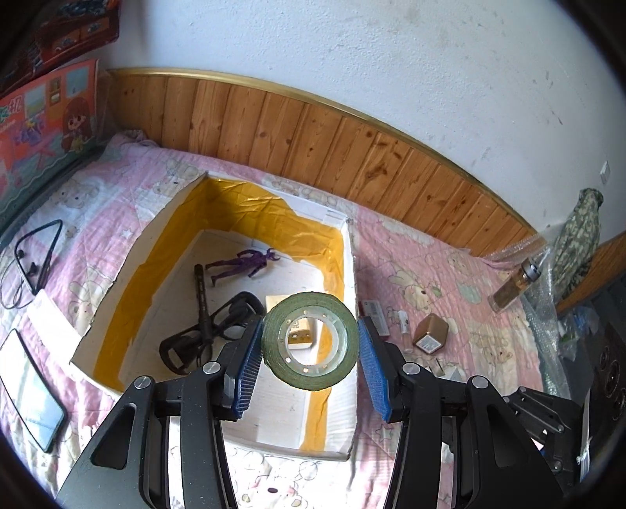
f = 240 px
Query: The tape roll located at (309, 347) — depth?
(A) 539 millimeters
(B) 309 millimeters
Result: B
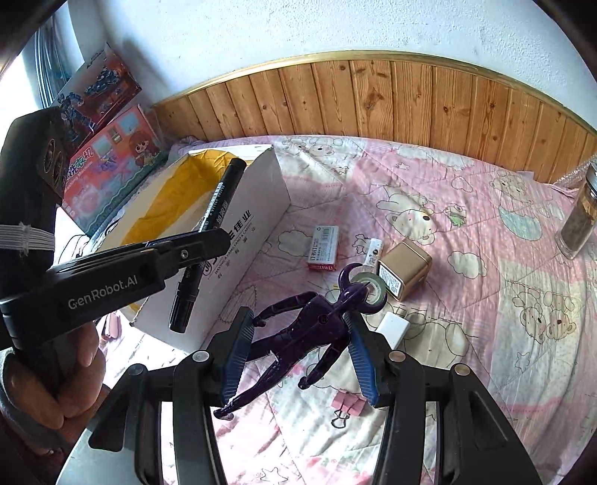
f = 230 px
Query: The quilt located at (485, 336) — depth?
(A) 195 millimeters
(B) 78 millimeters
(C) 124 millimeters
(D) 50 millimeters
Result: A
